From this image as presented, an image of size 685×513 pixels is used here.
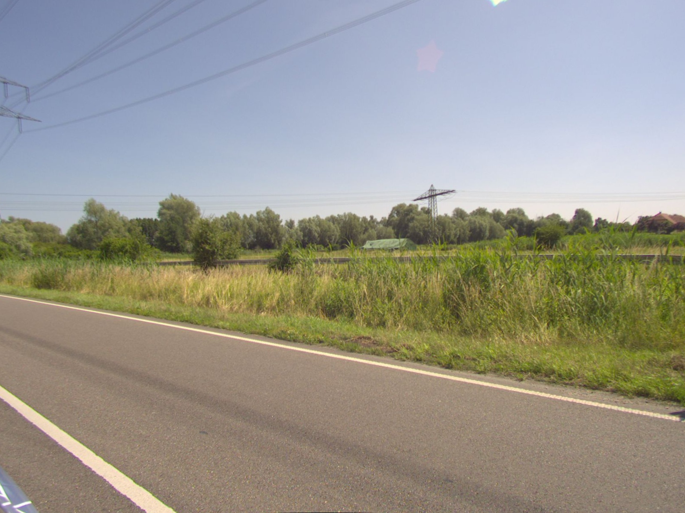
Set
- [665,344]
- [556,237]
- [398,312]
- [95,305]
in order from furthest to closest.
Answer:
[556,237] > [95,305] > [398,312] > [665,344]

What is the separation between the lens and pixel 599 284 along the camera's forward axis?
795 centimetres

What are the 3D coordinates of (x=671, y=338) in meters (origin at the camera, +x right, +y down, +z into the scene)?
(4.66, 1.14, 6.25)

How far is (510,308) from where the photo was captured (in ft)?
26.1

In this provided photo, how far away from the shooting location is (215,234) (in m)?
27.8

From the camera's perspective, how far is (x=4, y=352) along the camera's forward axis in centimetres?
685

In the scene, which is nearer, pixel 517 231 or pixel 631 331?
pixel 631 331

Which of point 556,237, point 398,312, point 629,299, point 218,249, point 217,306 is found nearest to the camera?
point 629,299

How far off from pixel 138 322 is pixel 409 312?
21.4 ft

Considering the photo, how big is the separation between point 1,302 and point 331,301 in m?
14.1

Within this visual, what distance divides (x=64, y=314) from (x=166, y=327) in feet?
16.1

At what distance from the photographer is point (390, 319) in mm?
8960

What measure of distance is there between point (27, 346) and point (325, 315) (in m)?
5.94

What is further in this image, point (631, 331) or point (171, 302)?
point (171, 302)

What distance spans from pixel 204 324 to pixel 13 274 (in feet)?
90.5

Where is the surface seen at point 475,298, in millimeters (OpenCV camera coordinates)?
(2649, 818, 8629)

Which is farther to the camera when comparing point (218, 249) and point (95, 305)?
point (218, 249)

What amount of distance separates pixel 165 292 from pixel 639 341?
44.0ft

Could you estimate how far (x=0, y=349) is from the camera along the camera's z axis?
279 inches

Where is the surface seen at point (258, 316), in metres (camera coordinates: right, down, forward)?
(-2.19, 1.53, 11.09)

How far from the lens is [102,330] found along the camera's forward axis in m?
9.09

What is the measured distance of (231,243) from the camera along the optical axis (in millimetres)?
27978

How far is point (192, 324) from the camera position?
9679mm
